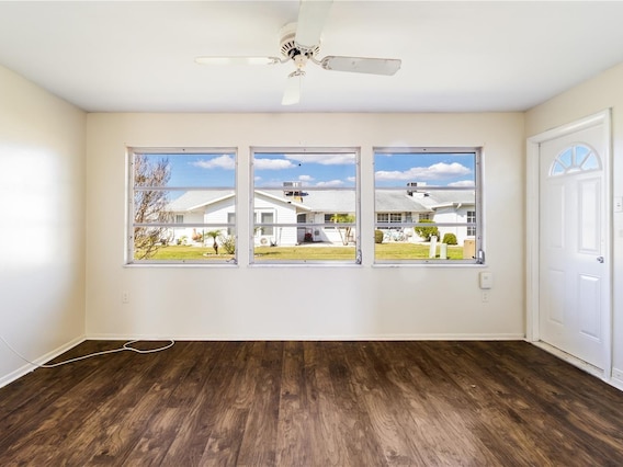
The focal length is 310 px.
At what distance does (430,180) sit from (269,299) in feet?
7.53

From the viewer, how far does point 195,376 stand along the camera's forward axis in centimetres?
261

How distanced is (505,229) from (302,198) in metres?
2.30

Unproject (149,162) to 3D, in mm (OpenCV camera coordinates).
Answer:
(-1871, -818, 3565)

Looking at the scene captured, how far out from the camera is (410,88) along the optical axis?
2.86m

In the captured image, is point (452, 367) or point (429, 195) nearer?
point (452, 367)

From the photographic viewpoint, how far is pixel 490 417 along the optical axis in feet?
6.84

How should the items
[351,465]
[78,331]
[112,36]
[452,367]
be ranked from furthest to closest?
[78,331]
[452,367]
[112,36]
[351,465]

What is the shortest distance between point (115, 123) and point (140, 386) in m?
2.75

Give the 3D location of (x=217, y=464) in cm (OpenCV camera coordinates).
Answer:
(-50, 123, 165)

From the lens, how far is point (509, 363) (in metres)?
2.90

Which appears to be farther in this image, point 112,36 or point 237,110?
point 237,110

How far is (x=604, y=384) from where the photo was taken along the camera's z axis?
2.52 metres

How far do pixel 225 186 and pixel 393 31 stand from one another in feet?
7.53

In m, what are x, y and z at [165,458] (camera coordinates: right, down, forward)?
(-0.80, 1.23, 1.69)

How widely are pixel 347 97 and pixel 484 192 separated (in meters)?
1.87

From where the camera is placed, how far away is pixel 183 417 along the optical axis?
6.76 feet

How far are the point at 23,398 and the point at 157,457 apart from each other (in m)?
1.39

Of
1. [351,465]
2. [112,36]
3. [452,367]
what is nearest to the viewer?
[351,465]

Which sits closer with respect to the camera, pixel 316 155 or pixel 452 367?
pixel 452 367

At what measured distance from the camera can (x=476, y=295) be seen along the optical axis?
3.50 meters

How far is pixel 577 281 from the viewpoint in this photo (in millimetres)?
2945

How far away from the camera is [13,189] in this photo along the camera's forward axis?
8.29 ft
